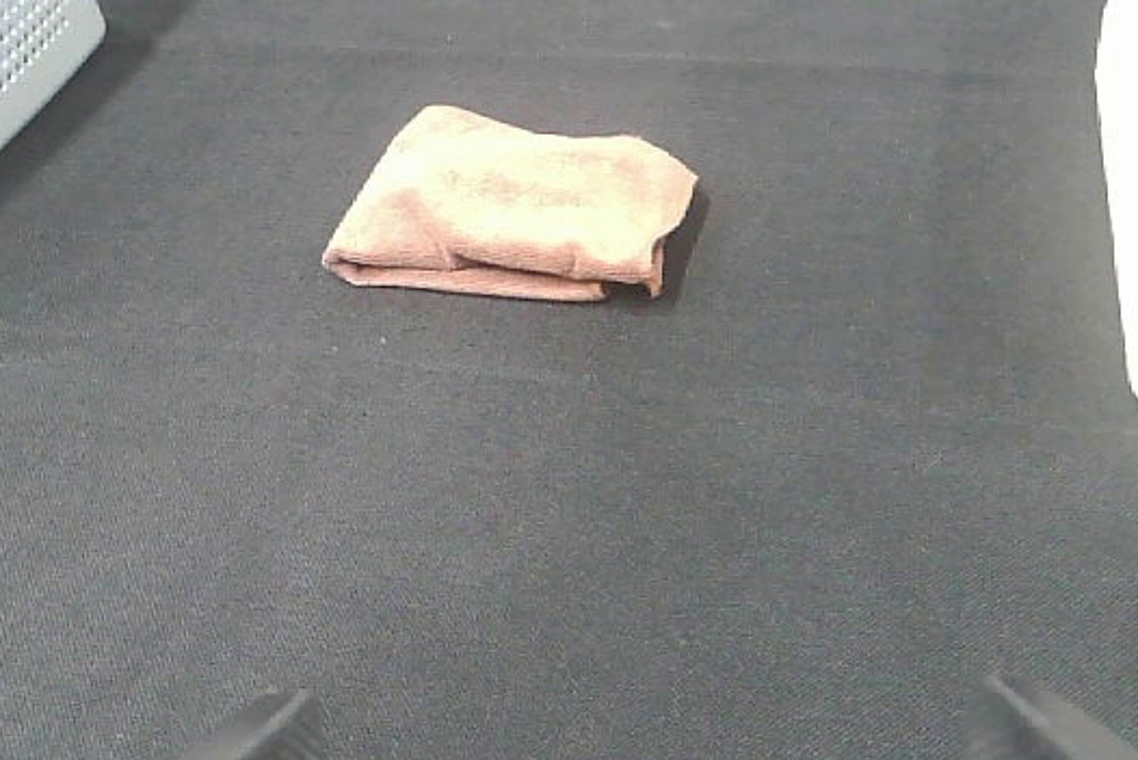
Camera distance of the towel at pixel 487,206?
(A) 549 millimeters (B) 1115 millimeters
A
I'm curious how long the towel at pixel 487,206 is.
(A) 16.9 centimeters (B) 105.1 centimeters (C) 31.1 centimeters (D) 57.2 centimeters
A
